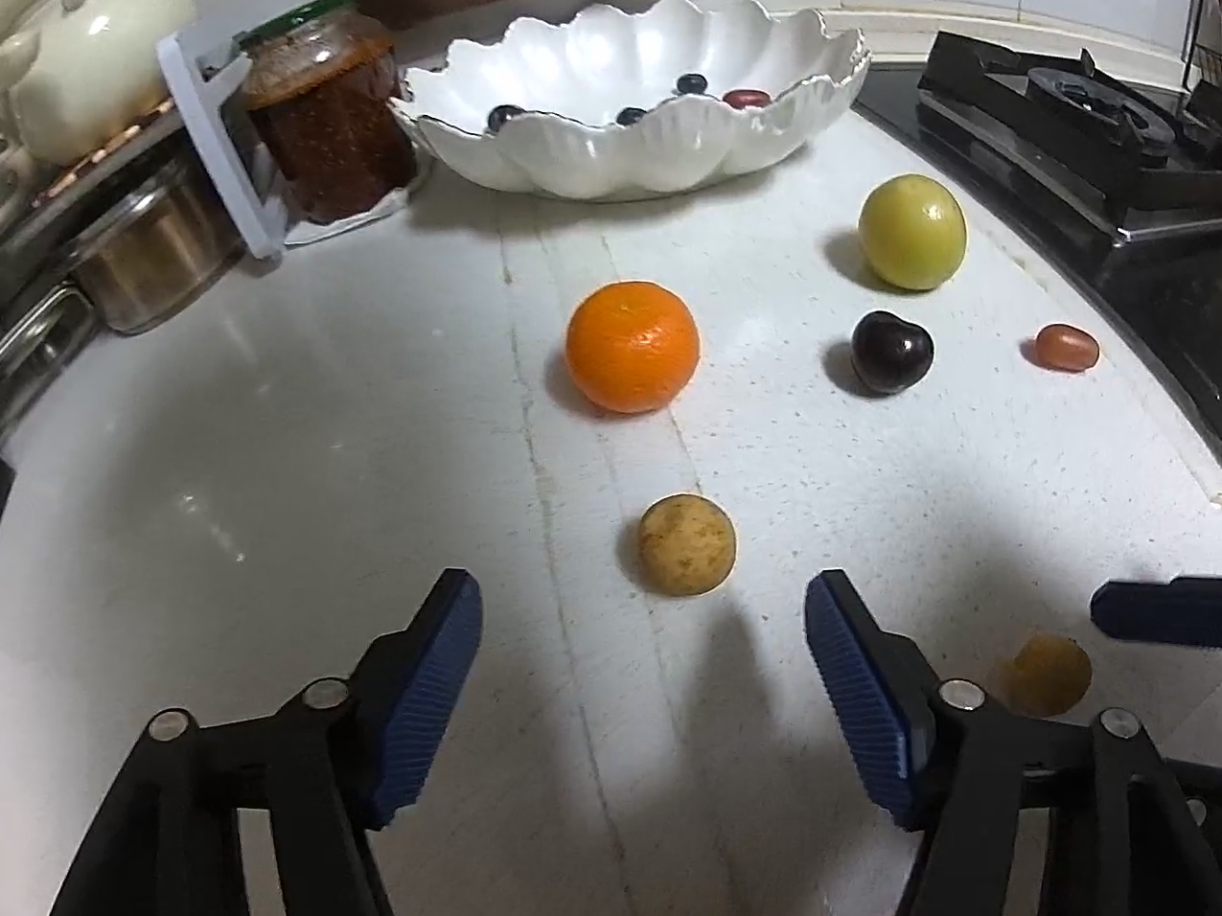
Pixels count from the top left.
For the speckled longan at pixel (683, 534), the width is 2.5 cm.
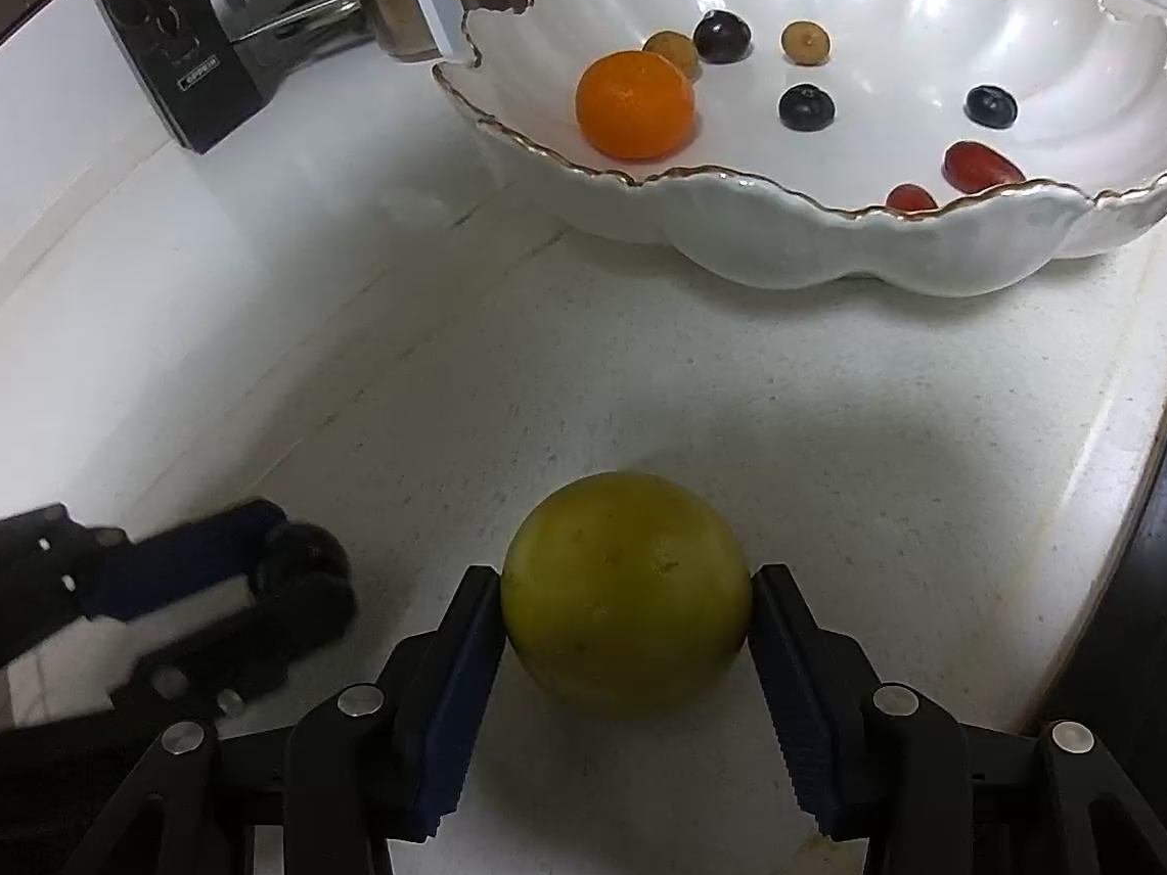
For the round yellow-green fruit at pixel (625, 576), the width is 4.4 cm.
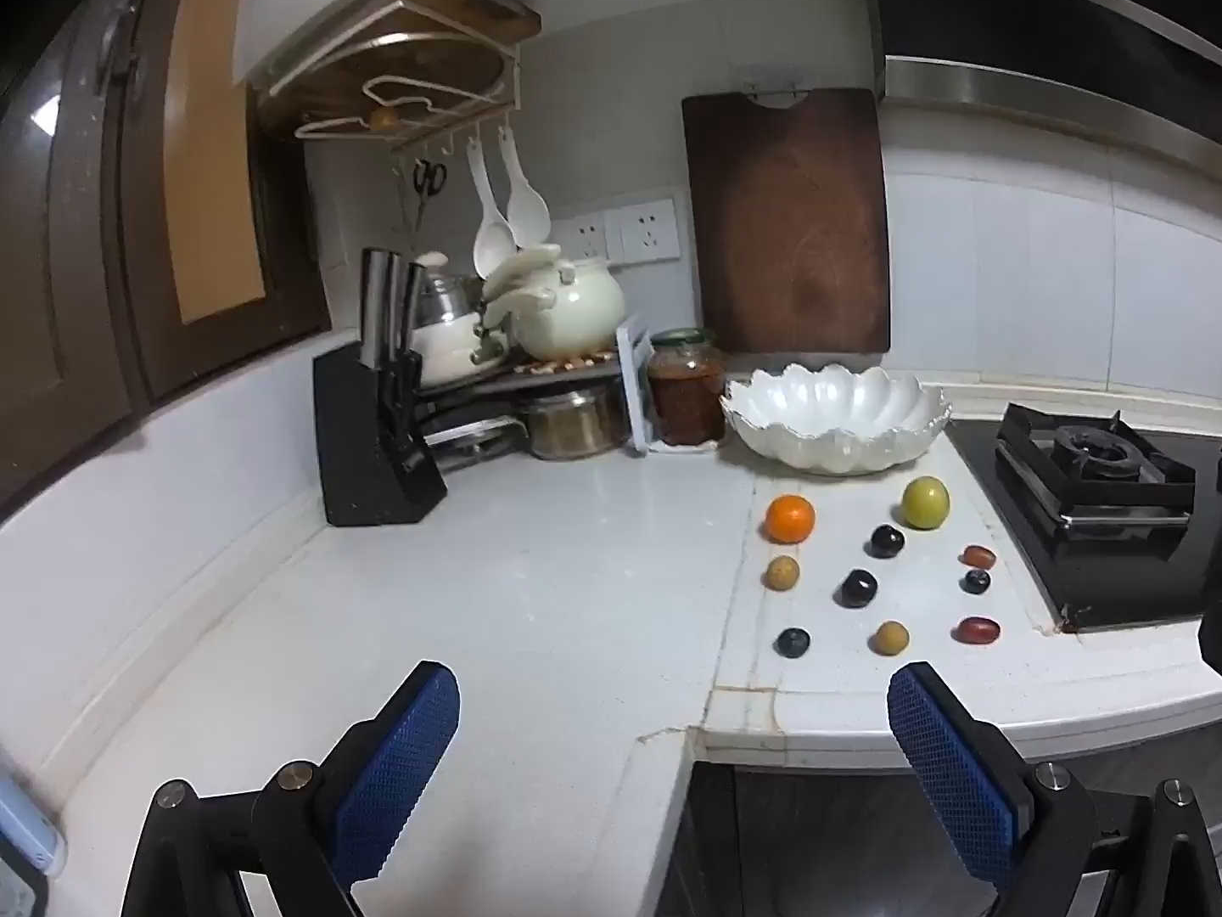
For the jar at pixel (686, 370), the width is 9.2 cm.
